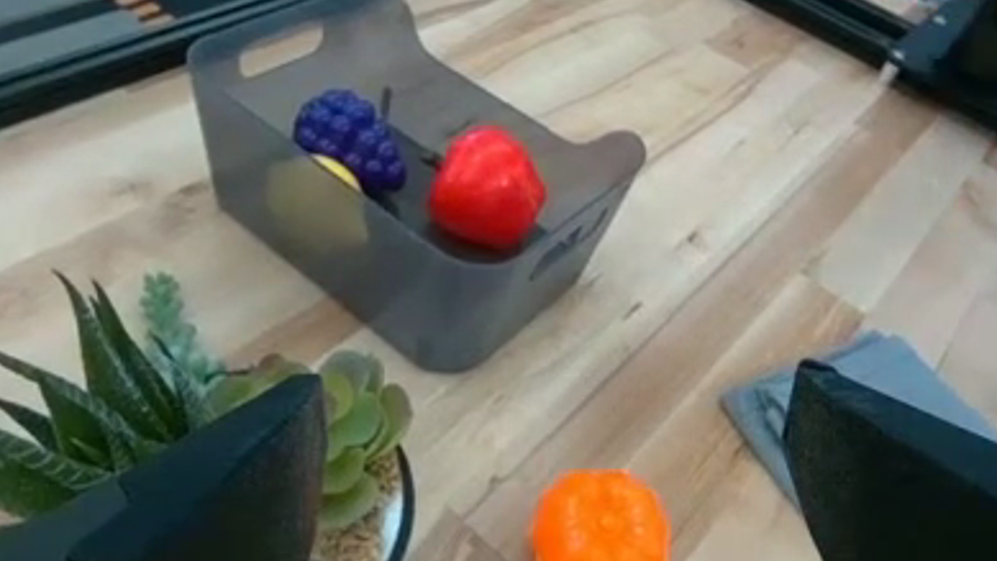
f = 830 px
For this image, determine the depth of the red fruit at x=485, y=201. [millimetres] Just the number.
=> 413
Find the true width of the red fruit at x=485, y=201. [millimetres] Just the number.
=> 54
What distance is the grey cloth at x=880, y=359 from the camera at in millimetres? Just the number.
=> 421
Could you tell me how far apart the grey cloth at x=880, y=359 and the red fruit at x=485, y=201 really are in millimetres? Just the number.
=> 217
